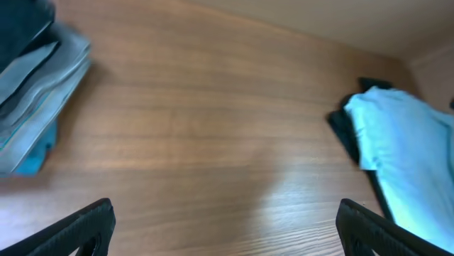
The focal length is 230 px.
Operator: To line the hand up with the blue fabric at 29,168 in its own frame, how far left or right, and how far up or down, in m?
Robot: 0.246 to the left; 0.096 down
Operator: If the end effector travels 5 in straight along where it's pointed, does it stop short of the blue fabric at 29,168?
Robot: yep
